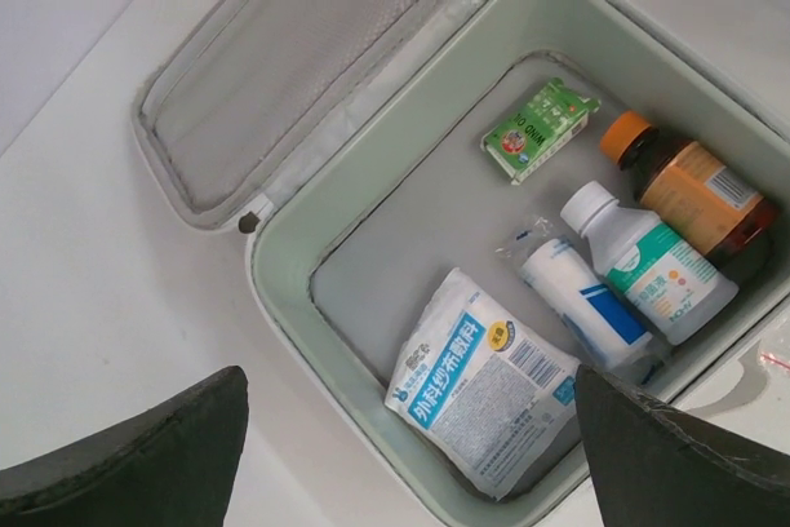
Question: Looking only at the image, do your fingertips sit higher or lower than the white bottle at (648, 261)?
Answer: lower

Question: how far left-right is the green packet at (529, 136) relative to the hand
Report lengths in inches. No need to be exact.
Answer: right by 3in

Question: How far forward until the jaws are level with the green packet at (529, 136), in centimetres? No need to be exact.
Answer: 22cm

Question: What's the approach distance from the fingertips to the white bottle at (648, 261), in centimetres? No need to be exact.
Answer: 13cm

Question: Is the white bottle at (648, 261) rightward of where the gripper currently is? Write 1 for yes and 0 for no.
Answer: 1

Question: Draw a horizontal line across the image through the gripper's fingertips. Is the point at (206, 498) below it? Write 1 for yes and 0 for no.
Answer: 1

